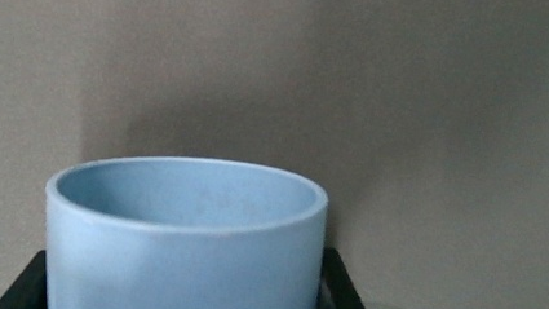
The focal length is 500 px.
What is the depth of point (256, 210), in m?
0.157
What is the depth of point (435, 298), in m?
0.174
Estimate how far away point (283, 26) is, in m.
0.173
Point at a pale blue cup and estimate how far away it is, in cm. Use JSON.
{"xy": [185, 260], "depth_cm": 10.8}
